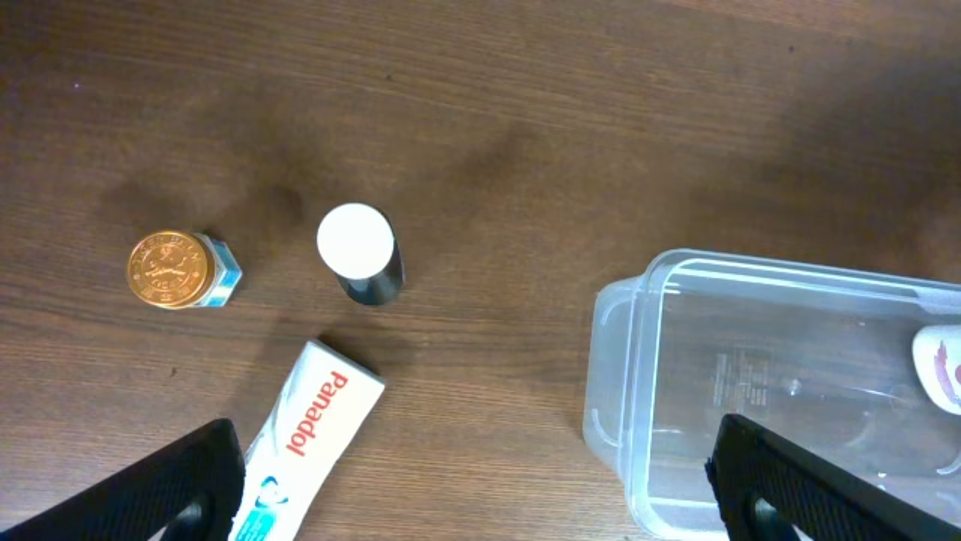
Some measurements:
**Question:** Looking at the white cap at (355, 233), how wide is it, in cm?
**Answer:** 3.0 cm wide.

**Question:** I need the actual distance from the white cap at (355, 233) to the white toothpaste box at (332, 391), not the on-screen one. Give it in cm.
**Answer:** Roughly 11.2 cm.

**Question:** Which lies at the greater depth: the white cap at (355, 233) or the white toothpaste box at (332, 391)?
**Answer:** The white toothpaste box sits farther back.

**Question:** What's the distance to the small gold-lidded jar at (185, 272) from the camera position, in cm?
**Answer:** 24.3 cm, roughly.

